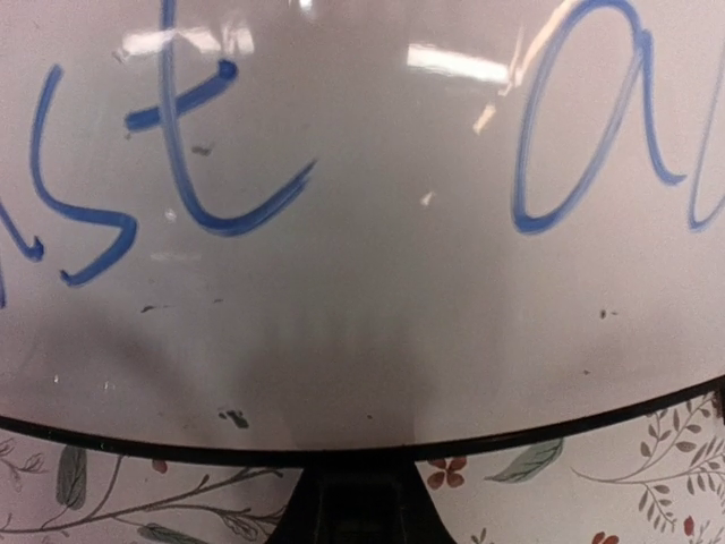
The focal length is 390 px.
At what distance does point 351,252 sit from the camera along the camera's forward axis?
0.189ft

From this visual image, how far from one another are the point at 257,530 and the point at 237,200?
0.300ft

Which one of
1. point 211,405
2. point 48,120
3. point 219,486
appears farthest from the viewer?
point 219,486

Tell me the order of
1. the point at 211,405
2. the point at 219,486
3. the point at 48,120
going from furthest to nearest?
the point at 219,486, the point at 211,405, the point at 48,120

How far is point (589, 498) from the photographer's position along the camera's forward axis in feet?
0.307

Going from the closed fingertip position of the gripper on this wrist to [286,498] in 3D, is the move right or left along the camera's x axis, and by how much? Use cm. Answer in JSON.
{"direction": "left", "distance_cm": 2.0}

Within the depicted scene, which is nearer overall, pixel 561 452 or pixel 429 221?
pixel 429 221

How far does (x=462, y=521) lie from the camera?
9.2 centimetres

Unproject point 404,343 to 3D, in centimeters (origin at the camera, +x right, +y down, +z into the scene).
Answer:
(0.8, 1.3, 6.6)

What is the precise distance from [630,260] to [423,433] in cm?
5.6

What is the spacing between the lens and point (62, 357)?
6.5cm

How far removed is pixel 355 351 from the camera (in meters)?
0.066

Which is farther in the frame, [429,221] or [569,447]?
[569,447]

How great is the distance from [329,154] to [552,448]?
0.106 meters

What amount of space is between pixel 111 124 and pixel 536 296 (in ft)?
0.244

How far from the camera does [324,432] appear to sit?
76 mm

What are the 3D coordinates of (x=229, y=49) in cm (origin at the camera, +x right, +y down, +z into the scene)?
(-1.7, -2.9, 4.3)

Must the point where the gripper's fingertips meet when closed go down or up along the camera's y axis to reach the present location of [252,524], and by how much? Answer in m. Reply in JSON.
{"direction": "down", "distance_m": 0.020}

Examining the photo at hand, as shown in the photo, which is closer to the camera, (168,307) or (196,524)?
(168,307)

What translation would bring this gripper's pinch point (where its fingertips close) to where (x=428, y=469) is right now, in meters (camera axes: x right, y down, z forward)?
(0.019, 0.005, 0.003)

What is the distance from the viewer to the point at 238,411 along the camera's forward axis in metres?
0.073

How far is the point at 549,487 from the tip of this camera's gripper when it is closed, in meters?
0.060

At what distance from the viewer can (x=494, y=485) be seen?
9.5cm

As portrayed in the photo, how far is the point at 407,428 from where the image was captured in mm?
77

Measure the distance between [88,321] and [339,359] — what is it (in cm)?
4.9

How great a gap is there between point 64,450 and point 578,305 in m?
0.148

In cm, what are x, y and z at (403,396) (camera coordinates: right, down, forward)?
(0.9, 2.5, 7.2)
